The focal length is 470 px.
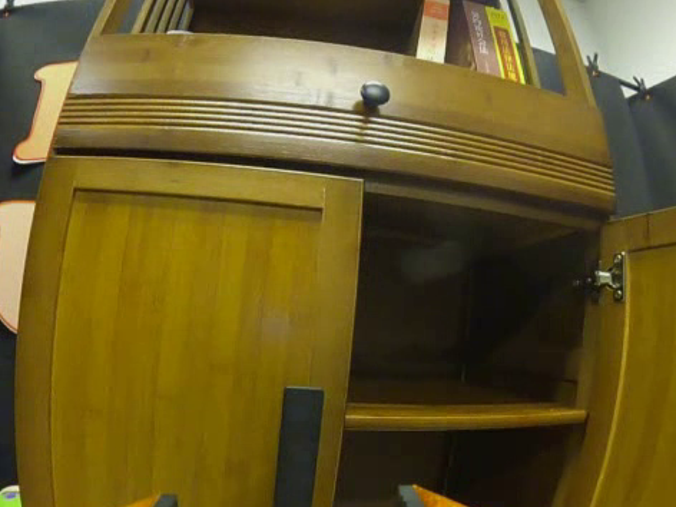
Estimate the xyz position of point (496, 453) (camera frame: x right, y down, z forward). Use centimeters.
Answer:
(24.0, 32.1, 58.2)

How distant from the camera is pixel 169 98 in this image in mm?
377

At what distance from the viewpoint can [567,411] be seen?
412mm

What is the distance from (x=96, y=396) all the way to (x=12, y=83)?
3.140 ft

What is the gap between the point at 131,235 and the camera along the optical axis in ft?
1.132

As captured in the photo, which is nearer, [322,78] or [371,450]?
[322,78]

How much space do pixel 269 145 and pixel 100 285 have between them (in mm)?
195

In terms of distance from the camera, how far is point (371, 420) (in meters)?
0.371

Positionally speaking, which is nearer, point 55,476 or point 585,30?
point 55,476

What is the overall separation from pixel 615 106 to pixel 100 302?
143.5cm

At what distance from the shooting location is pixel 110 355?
1.069ft

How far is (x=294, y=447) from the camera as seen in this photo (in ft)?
1.038

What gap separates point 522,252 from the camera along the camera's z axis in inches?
24.11

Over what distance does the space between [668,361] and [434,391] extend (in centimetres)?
30.6

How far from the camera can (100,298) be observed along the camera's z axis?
0.331 meters

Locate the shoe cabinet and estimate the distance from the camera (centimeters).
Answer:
(328, 112), 40.2 centimeters

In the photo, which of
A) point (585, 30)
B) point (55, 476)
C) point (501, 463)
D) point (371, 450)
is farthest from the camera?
point (585, 30)

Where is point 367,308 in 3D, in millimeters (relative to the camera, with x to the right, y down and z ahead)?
(47, 98, 720)
